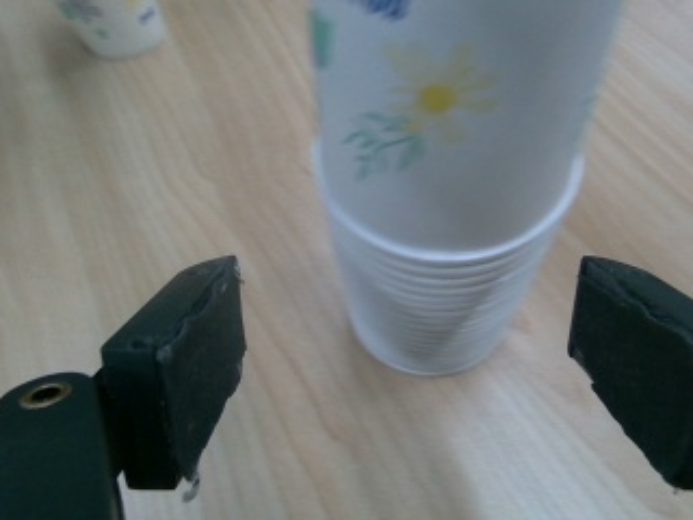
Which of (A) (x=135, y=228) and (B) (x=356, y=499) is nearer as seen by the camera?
(B) (x=356, y=499)

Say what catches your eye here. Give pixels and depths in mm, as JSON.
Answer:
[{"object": "small flowered cup", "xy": [115, 24], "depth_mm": 303}, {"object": "ribbed cup", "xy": [436, 310], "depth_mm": 138}]

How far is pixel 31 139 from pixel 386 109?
294 mm

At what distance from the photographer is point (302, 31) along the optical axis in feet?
1.052

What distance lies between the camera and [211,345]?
8.3 cm

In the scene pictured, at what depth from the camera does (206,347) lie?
0.264 feet

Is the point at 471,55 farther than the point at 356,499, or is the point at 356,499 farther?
the point at 356,499

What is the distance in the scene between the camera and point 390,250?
0.113 meters

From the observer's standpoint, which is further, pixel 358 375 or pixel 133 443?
pixel 358 375

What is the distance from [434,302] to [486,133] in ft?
0.194

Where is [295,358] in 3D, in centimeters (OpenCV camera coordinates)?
(-2.2, 4.3, 20.8)

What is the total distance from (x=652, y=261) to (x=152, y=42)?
1.088ft

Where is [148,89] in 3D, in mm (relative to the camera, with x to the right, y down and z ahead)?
(-127, -109, 307)

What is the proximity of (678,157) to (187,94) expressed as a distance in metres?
0.287

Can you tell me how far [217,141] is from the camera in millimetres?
278

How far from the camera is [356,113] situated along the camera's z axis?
0.089 meters

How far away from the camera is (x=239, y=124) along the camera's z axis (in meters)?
0.283

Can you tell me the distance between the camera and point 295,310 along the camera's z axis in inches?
8.65
